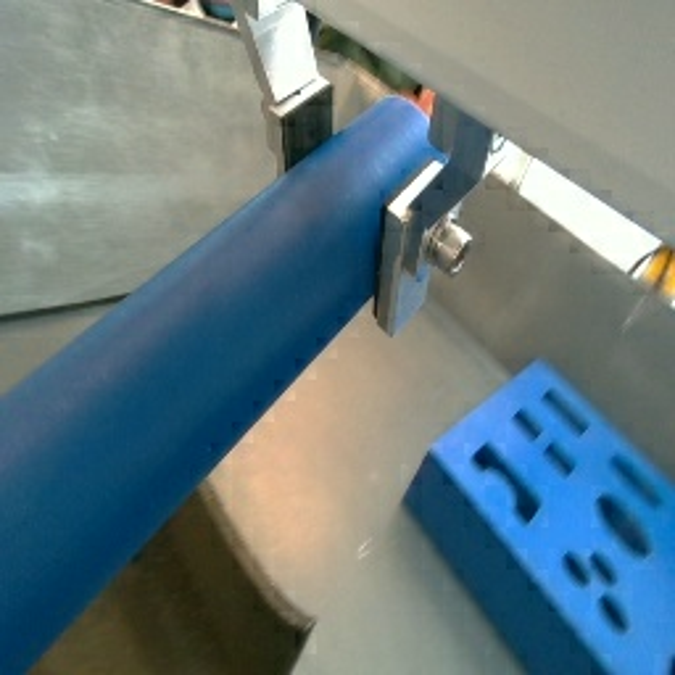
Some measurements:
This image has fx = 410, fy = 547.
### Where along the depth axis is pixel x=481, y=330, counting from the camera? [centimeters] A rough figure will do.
53 cm.

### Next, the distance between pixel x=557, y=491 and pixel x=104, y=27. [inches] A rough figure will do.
19 in.

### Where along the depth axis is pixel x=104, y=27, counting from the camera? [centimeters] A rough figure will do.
36 cm.

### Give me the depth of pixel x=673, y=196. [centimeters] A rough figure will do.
6 cm.

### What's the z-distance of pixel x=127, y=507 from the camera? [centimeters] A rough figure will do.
9 cm.

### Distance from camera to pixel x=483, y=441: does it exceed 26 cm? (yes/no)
Yes.

